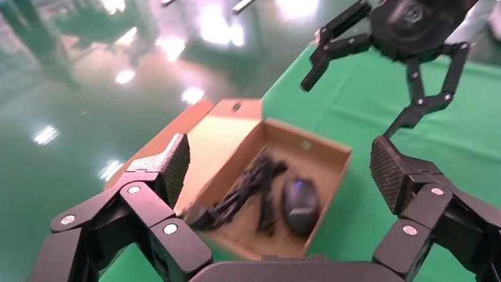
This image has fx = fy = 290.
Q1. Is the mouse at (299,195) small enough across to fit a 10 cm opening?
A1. yes

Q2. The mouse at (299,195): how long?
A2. 9.0 cm

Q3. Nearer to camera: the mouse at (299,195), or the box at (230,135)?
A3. the mouse

